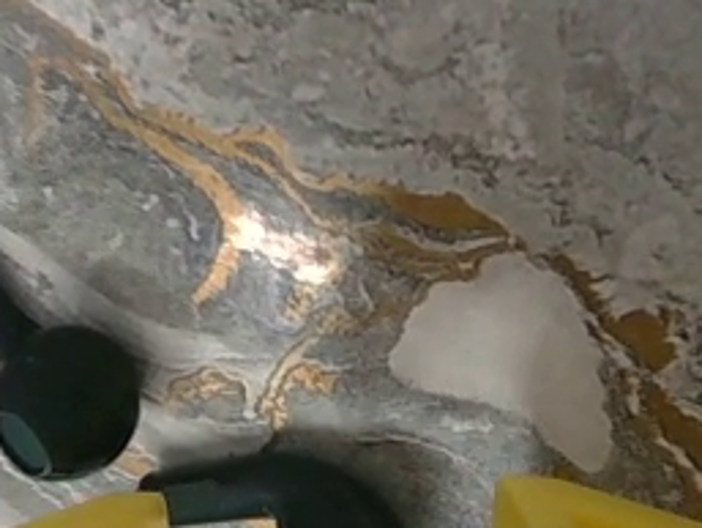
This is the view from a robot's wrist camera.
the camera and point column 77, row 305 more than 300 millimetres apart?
nope
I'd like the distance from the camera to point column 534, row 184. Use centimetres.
9.1
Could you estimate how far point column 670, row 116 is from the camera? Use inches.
3.3
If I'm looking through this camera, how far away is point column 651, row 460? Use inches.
3.8
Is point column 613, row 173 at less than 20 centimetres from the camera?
yep
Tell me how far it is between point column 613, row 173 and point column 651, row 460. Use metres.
0.027
